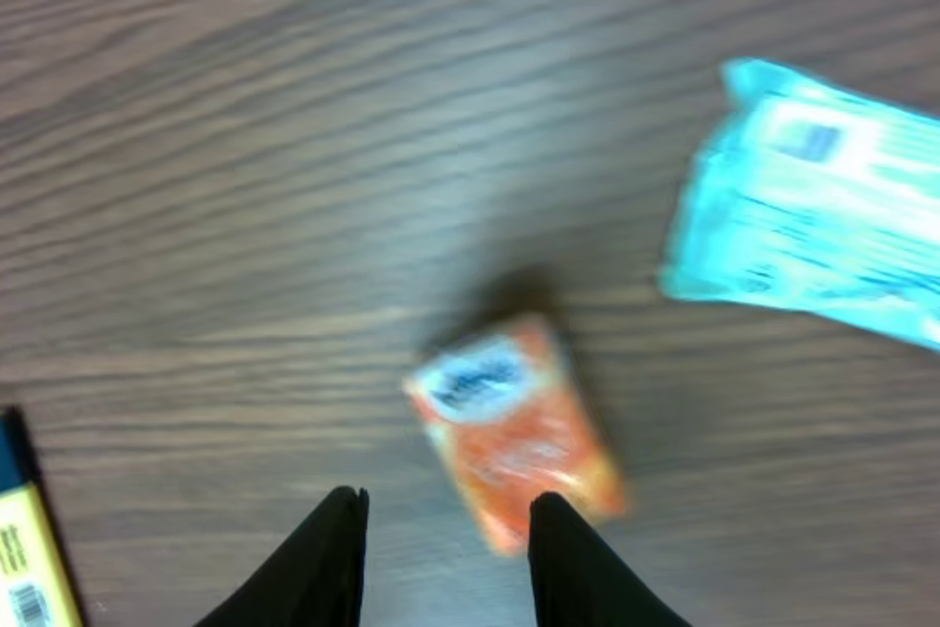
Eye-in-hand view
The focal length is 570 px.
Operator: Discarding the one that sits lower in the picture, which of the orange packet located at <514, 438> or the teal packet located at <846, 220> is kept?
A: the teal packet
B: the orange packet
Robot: A
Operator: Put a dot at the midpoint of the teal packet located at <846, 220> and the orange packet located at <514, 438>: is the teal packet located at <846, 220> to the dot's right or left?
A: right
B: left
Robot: A
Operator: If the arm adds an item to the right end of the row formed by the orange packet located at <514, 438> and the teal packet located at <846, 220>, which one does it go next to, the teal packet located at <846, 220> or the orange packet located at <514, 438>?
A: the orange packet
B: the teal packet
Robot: B
